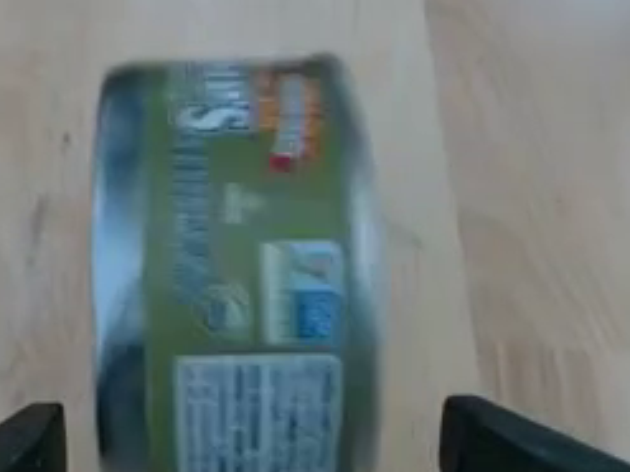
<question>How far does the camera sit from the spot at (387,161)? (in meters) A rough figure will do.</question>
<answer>0.23</answer>
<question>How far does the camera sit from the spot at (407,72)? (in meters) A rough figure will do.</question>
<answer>0.26</answer>
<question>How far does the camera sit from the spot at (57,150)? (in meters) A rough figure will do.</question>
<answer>0.21</answer>
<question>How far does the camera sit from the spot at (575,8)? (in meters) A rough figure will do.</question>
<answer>0.29</answer>
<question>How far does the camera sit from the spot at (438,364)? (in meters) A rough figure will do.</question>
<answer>0.19</answer>
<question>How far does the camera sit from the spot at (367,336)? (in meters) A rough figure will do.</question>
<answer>0.11</answer>
